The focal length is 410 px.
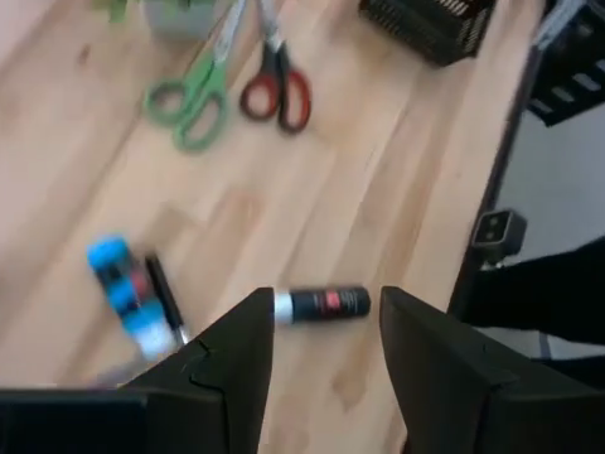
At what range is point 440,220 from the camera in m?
0.479

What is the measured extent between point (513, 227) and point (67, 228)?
44.0 cm

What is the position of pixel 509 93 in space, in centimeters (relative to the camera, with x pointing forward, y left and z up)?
(56.4, -28.3, 18.2)

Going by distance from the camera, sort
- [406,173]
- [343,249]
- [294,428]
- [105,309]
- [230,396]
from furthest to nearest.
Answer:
1. [406,173]
2. [343,249]
3. [294,428]
4. [105,309]
5. [230,396]

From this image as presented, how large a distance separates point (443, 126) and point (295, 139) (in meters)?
0.199

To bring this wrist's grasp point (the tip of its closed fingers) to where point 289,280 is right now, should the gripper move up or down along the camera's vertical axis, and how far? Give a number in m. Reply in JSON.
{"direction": "down", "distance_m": 0.032}

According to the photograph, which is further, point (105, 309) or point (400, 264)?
point (400, 264)

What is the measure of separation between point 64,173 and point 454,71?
47.0 cm

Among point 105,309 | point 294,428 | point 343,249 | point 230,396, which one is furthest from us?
point 343,249

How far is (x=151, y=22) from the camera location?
37.6 cm

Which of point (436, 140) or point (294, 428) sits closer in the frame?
point (294, 428)

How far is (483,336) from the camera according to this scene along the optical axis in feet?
0.250

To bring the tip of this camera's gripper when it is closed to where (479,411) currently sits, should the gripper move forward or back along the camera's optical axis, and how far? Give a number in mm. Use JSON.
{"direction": "back", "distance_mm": 48}

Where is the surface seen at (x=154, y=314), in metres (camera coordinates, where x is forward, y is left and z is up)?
(0.322, 0.119, -0.070)

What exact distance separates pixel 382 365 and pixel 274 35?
36.6 centimetres

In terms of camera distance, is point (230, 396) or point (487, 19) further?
point (487, 19)

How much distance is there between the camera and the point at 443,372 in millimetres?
72

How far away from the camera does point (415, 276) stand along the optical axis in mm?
452

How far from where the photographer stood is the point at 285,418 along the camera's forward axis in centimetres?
37.5

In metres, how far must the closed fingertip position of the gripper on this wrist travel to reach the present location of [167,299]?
0.271

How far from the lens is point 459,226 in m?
0.488

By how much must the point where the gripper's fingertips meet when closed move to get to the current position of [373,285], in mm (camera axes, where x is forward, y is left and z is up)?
(323, -67, -42)

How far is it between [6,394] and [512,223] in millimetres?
482

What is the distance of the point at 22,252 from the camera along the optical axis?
1.063 ft

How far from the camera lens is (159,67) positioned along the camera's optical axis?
0.392 metres

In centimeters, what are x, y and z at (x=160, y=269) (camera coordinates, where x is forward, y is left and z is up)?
(35.4, 12.5, -3.7)

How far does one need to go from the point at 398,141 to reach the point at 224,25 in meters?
0.229
